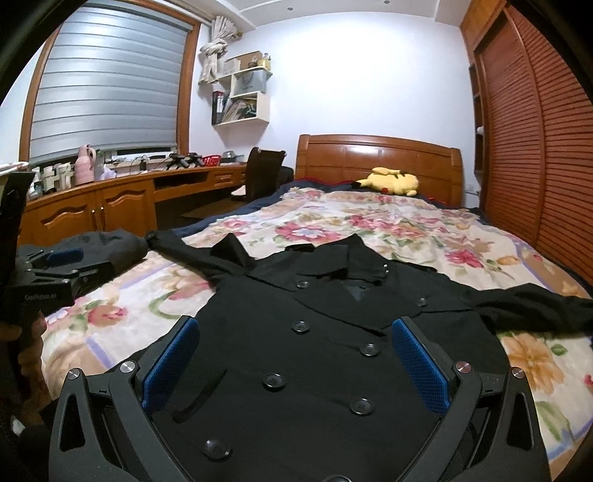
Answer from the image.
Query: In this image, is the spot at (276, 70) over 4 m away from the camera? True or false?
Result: False.
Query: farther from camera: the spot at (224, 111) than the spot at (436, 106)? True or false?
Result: True.
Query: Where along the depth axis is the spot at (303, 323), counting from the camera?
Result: 0.31 m.
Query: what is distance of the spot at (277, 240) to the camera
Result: 0.66 m.
